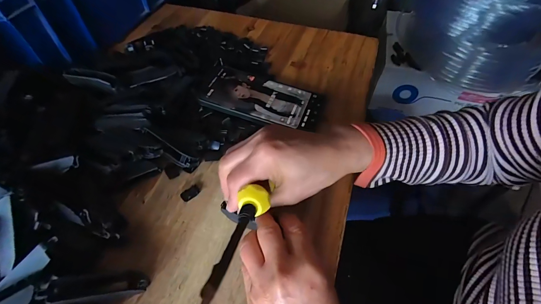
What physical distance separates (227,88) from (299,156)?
19.6cm

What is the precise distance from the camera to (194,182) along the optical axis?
12.53 inches

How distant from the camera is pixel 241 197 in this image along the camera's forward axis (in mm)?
224

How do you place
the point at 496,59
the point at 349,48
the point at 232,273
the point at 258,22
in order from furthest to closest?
the point at 496,59
the point at 258,22
the point at 349,48
the point at 232,273

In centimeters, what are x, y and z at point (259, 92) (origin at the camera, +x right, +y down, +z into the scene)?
(-1.5, -8.2, 38.3)

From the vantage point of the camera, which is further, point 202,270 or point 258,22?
point 258,22

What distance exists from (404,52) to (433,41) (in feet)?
0.319

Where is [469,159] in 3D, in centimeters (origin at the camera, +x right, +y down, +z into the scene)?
(20.6, 0.8, 28.9)

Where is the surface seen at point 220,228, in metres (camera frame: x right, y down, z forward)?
(-0.051, 0.078, 0.287)

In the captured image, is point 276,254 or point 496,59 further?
point 496,59

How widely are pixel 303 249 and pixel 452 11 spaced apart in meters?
0.806

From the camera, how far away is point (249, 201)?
0.219 metres

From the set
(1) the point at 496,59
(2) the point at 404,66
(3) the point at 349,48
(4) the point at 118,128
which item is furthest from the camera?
(2) the point at 404,66

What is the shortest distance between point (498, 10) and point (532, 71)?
0.193 m

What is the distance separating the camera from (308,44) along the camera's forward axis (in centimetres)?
48.7

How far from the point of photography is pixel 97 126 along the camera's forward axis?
332 millimetres

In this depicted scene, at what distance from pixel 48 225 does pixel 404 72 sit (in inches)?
35.72

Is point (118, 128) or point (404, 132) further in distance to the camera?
point (118, 128)

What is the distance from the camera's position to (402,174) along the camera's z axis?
0.283 metres

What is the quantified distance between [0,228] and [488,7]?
983 millimetres

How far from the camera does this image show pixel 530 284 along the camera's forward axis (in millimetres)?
183

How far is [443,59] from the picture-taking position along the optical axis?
769 millimetres

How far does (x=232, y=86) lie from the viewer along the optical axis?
0.387 meters
